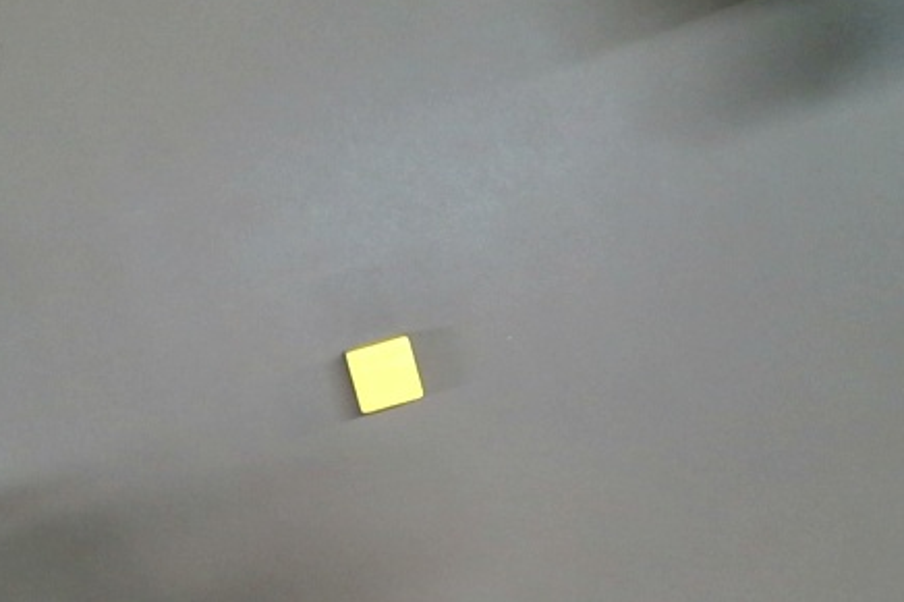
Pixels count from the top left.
(1) What's the actual width across the yellow block?
Solution: Roughly 5.0 centimeters.
(2) what is distance of the yellow block to the camera
Solution: 62.7 centimeters or so.
